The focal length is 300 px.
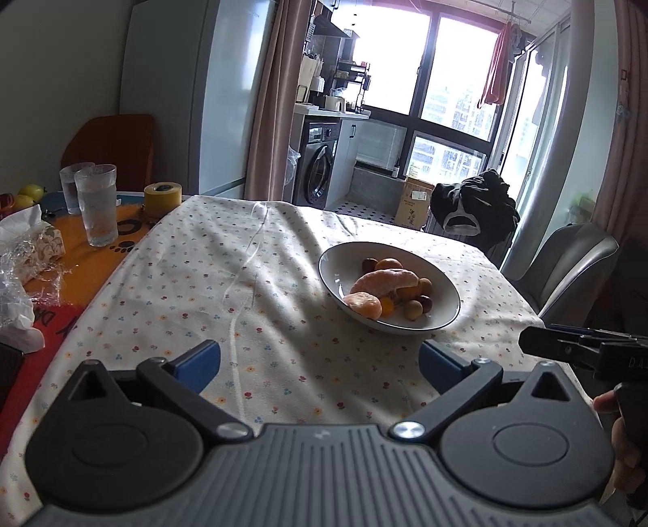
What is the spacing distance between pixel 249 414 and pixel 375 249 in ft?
1.08

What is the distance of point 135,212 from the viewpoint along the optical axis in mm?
525

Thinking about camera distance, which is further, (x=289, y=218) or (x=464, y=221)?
(x=464, y=221)

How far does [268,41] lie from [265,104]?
0.30 m

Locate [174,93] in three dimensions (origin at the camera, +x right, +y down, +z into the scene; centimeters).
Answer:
(-53.0, -64.5, 86.5)

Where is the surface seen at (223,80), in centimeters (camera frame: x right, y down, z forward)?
(-35.0, -68.8, 89.2)

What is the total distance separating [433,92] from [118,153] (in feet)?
8.66

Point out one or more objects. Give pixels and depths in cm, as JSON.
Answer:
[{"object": "floral-clothed bench", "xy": [263, 324], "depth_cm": 33.9}]

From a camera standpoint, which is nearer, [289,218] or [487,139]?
[289,218]

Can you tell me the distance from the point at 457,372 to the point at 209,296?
1.051 feet

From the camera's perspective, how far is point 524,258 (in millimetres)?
1243

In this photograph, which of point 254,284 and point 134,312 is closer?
point 134,312

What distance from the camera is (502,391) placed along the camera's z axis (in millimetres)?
80

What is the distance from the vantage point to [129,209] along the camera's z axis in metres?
0.54

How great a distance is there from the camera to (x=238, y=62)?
0.92m

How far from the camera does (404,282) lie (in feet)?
1.27

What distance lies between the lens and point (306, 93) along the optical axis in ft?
5.50

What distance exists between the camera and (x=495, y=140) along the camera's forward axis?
223.1 centimetres
